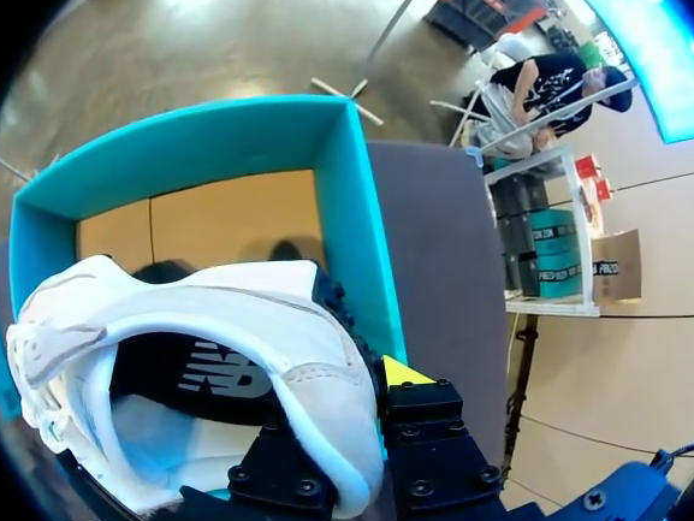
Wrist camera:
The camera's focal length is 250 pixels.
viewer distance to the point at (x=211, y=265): 25.6 centimeters
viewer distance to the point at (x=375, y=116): 125.1 centimeters
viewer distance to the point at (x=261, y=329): 7.5 centimeters
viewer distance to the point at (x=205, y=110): 13.9 centimeters
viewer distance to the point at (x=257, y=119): 17.2 centimeters
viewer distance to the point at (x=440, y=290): 35.8 centimeters
